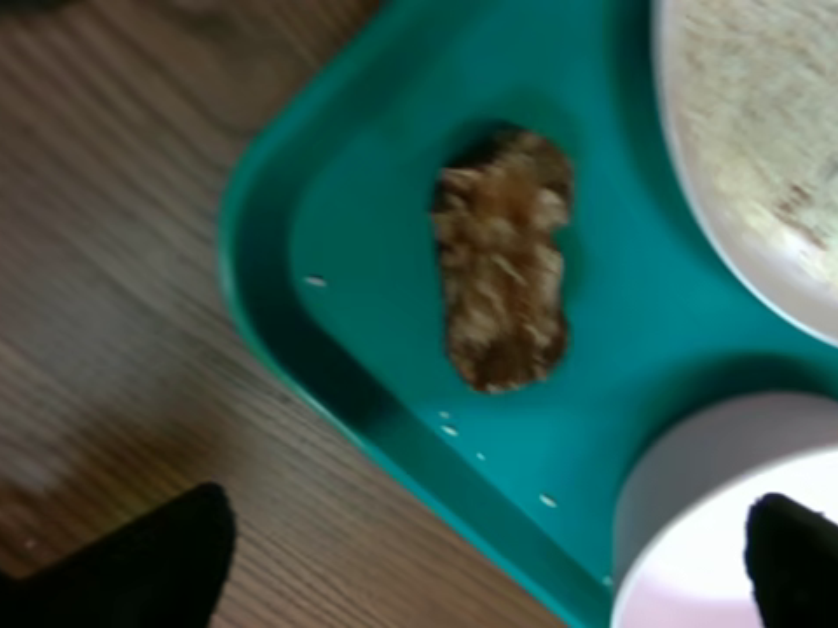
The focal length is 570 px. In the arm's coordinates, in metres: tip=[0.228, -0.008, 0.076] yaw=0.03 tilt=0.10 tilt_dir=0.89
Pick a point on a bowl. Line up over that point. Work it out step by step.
Bowl: at (788, 443)
Where the gripper would land: (475, 366)
Gap right in the picture ≈ 0.080 m
Gap up in the picture ≈ -0.018 m
Picture right, in the arm's axes = (cos(yaw), sin(yaw)) = (cos(0.03), sin(0.03)) = (1.000, 0.030)
Picture up, in the arm's axes = (-sin(yaw), cos(yaw)) = (-0.030, 1.000)
Move = gap right × picture right + gap up × picture up = 0.080 × (1.000, 0.030) + (-0.018) × (-0.030, 1.000) = (0.081, -0.016) m
Target = tip + move = (0.228, -0.008) + (0.081, -0.016) = (0.309, -0.024) m
Length of the move = √(0.081² + (-0.016)²) = 0.083 m
Lined up already (within 0.02 m)? 0.083 ≥ 0.02, so no
